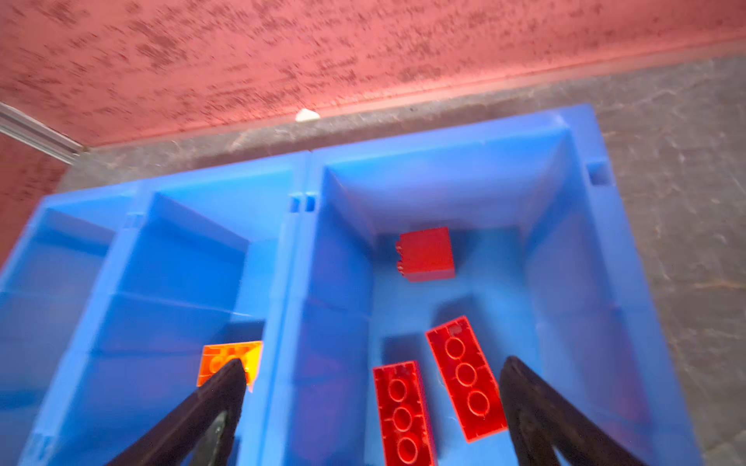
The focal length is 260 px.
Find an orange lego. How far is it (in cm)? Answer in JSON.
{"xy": [247, 352], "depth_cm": 22.5}
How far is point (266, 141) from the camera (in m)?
0.362
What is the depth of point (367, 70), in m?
0.313
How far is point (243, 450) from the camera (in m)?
0.117
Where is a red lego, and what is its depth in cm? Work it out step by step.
Position in the image: (467, 376)
Edges: (446, 387), (490, 370)
Span in pixels = √((490 - 446)² + (387 - 370)²) = 47 px
Actual span ≈ 2.9 cm
Distance = focal length · actual span / span in pixels = 260 · 2.9 / 47 = 16.0 cm
